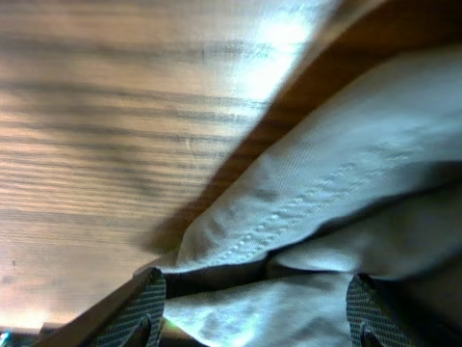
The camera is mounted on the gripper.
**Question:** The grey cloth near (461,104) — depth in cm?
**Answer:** 5.2 cm

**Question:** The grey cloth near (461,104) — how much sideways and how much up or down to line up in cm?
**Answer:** right: 3.5 cm, then up: 6.0 cm

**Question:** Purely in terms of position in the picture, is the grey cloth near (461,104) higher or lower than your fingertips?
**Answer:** higher

